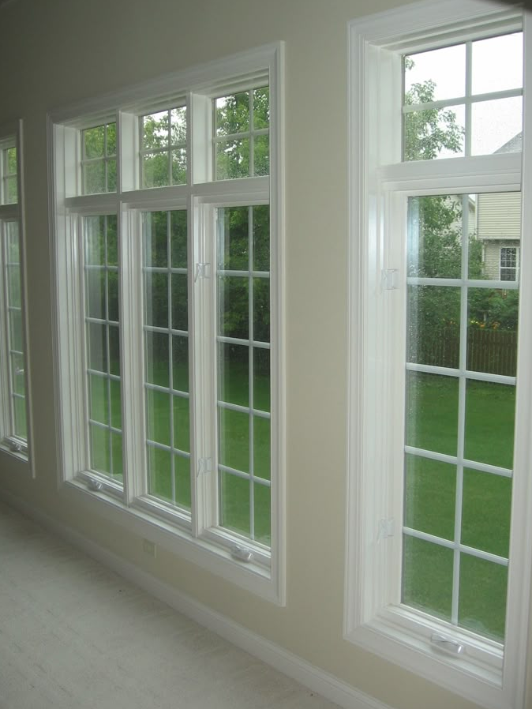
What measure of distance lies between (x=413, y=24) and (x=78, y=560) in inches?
155

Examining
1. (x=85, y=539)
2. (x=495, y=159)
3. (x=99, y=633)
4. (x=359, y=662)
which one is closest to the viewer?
(x=495, y=159)

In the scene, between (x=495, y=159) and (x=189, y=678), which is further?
(x=189, y=678)

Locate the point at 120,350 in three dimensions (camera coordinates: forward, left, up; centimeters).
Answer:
(476, 92, 2)

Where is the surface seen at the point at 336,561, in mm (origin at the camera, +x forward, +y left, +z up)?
(3394, -319, -936)

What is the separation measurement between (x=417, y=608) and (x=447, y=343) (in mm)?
1184

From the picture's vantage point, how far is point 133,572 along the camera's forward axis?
4.74 metres

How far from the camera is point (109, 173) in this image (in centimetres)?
489

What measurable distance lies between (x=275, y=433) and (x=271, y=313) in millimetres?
576

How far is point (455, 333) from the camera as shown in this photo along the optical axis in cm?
303

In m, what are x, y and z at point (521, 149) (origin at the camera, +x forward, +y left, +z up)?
(2.69, -0.91, 0.73)

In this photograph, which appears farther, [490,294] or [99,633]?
[99,633]

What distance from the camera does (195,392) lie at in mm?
4169

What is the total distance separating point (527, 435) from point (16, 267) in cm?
476

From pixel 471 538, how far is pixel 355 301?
1.08 m

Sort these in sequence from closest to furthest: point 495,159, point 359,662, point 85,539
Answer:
point 495,159, point 359,662, point 85,539

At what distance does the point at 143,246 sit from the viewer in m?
4.64

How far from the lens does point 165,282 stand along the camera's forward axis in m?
4.52

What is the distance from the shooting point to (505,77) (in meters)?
2.76

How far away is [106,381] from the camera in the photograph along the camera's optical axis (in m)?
5.21

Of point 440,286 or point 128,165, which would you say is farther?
point 128,165

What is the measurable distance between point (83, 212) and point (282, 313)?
7.14ft

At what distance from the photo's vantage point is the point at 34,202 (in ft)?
17.7
